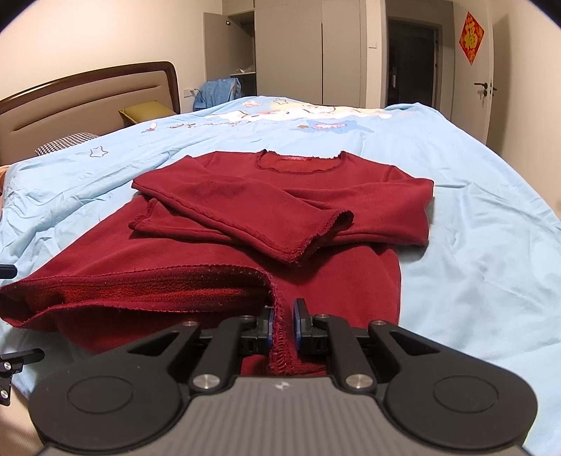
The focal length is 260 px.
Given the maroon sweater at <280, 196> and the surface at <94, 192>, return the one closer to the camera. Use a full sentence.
Depth-wise, of the maroon sweater at <280, 196> and the surface at <94, 192>, the nearer is the maroon sweater at <280, 196>.
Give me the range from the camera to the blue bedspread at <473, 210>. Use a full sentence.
The blue bedspread at <473, 210> sits 0.305 metres from the camera.
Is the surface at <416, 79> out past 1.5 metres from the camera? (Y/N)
Y
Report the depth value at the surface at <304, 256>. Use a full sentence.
The camera is separated from the surface at <304, 256> by 0.211 metres.
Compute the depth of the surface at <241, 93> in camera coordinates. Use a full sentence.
From the look of it, the surface at <241, 93> is 2.745 metres from the camera.
